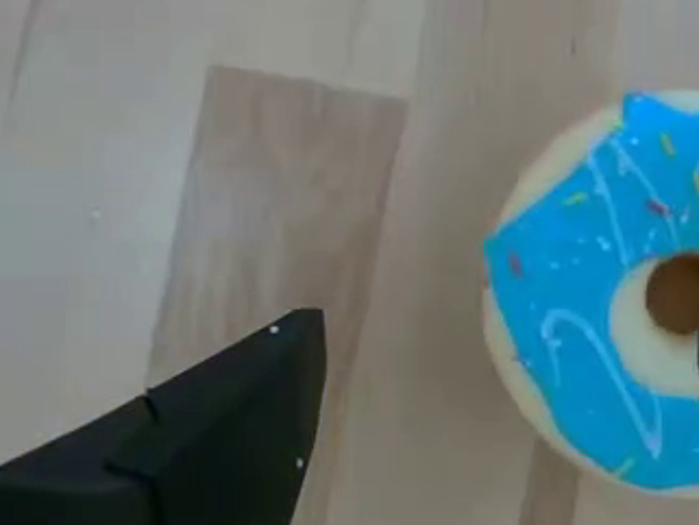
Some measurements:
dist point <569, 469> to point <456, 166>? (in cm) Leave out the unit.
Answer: 7.3
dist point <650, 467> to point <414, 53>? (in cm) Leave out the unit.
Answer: 10.0
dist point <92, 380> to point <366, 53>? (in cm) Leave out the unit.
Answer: 9.6
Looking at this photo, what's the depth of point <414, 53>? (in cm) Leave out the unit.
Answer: 15.7
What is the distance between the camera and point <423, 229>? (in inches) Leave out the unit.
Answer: 6.2
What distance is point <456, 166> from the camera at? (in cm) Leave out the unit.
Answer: 15.7
